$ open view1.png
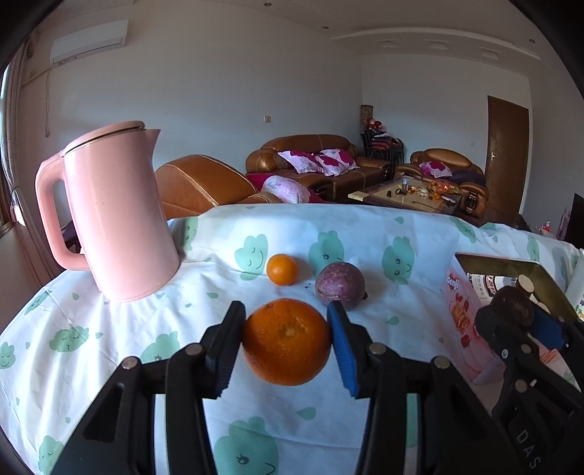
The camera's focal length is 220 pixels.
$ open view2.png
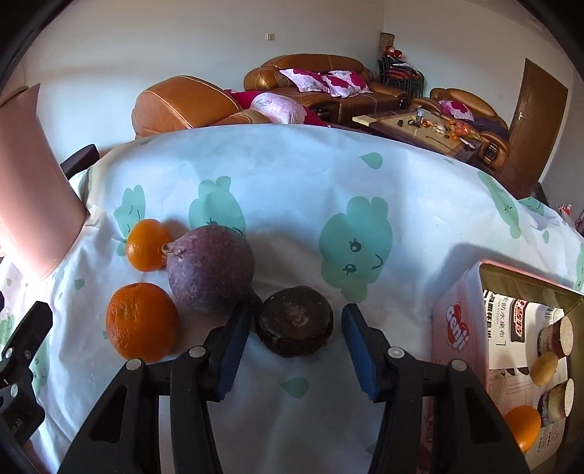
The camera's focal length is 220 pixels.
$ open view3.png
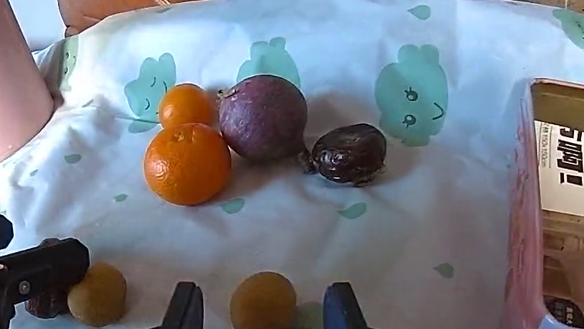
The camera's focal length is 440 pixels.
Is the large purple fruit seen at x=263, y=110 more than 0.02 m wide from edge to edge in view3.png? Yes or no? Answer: yes
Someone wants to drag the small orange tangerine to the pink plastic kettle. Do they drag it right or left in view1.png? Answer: left
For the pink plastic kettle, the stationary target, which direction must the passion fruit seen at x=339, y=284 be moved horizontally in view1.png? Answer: left
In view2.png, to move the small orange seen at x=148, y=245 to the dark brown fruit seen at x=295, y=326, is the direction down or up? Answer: down
